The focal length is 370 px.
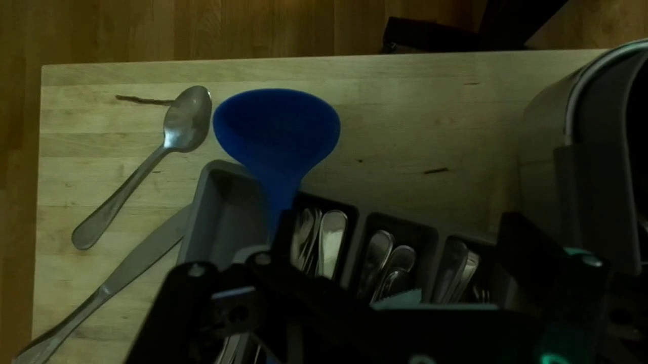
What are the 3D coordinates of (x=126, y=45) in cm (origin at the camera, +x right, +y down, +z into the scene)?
(-72.6, -50.2, 135.0)

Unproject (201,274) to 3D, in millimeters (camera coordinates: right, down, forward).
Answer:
(-35, 26, 105)

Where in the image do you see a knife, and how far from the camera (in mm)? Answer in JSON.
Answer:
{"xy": [136, 262], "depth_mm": 340}

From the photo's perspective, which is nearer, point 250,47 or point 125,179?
point 125,179

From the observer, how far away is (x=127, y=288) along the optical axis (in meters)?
0.343

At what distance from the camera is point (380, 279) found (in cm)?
31.1

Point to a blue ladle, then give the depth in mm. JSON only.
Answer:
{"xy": [276, 126], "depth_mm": 264}

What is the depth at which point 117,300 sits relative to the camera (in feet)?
1.127

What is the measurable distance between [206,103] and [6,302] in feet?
5.076

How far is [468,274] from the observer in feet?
0.990

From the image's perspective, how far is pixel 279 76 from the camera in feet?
1.113

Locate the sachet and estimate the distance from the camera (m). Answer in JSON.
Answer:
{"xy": [400, 299], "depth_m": 0.250}

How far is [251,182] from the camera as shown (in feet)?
1.088

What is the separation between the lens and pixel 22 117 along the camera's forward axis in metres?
1.375

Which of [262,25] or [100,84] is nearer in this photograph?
[100,84]

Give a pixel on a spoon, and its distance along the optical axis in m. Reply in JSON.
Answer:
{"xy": [188, 122], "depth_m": 0.324}

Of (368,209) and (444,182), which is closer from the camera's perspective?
(368,209)

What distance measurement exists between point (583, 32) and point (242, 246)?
135.3 centimetres

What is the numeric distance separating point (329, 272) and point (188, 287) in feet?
0.660

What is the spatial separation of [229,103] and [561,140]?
194 mm

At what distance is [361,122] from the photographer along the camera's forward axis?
0.330 m
